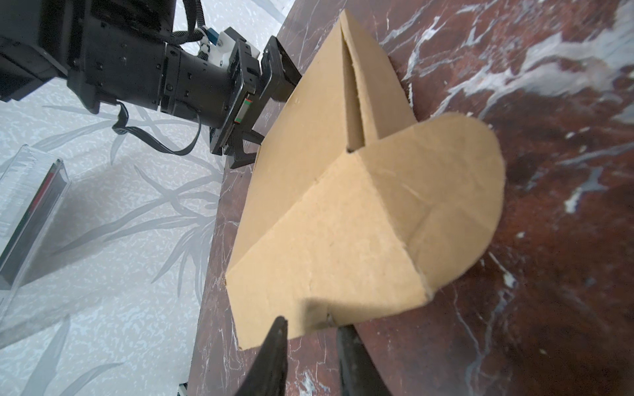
which way to nudge the arm for the cardboard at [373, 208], left or right
=> Right.
At what distance from the camera does the cardboard appear?
=> 3.1 inches.
